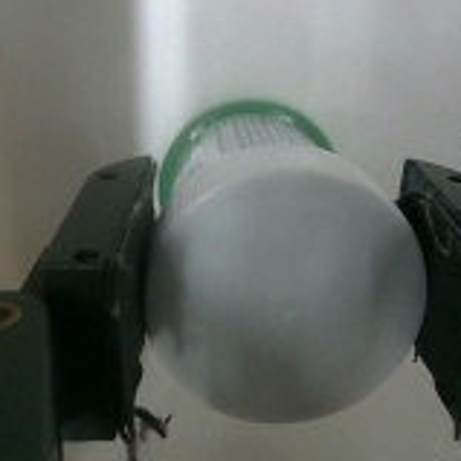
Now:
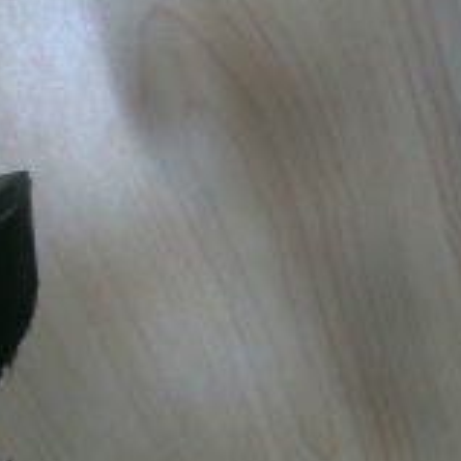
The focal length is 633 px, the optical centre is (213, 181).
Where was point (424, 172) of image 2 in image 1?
out of view
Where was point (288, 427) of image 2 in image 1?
out of view
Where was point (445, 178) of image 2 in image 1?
out of view
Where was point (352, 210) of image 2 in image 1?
out of view
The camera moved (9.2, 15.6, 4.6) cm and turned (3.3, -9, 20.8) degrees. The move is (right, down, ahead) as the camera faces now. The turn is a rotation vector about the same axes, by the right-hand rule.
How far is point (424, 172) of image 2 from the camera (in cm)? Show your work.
Match in image 1: out of view, so can't triangulate
Estimated depth ≈ 14.7 cm
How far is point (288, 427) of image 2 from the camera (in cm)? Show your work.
Match in image 1: out of view, so can't triangulate
Estimated depth ≈ 17.0 cm
